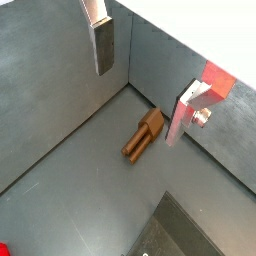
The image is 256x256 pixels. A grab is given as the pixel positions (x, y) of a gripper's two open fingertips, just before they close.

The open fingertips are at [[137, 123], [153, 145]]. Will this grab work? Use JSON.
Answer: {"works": true}

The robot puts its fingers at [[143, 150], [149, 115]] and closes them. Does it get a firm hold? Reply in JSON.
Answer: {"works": false, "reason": "slips"}

